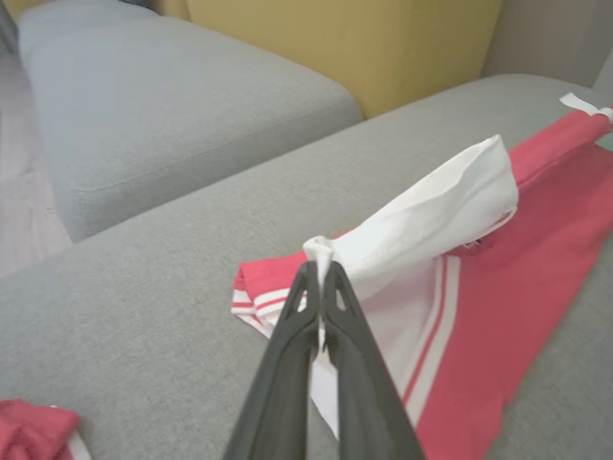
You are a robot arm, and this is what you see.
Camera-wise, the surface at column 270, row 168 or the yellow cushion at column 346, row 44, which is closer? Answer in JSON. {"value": "surface at column 270, row 168"}
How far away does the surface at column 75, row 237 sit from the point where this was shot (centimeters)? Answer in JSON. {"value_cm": 47.0}
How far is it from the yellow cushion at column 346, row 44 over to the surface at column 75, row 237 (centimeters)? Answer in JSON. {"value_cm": 60.5}
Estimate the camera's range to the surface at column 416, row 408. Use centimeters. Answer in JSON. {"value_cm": 16.0}
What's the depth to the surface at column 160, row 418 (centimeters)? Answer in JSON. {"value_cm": 17.7}
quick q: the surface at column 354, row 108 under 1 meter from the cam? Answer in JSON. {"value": true}
